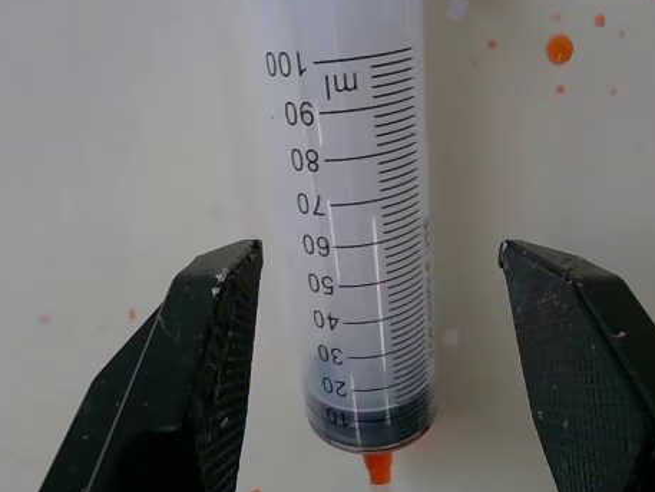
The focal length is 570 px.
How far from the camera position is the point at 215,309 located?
7.4 centimetres

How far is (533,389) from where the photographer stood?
94mm

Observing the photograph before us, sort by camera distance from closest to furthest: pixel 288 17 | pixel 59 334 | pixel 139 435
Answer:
pixel 139 435, pixel 288 17, pixel 59 334

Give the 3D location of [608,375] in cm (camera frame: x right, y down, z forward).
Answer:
(3.3, 1.5, 6.8)

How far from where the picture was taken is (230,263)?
8.6cm

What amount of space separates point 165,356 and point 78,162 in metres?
0.092

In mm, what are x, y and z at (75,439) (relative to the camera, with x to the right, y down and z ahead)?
(-28, 21, 63)

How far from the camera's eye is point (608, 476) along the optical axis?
0.226 ft

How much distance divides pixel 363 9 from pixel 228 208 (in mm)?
64

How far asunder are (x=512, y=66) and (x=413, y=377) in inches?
3.27

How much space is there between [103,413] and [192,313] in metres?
0.015

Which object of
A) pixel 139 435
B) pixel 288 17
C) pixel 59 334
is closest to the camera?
pixel 139 435

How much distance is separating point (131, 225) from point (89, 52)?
0.147ft

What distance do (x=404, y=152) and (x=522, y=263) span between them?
0.122 ft

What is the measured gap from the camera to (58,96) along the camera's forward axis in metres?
0.134

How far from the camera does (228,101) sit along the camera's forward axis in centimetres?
13.6

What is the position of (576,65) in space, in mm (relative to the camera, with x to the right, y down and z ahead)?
(65, -47, 145)

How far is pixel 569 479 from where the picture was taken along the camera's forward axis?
0.260 ft

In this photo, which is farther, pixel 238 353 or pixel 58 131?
pixel 58 131

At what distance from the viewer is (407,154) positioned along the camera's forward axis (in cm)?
12.1

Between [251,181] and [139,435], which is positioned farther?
[251,181]

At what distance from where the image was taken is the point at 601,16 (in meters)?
0.140

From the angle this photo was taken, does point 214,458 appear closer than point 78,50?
Yes
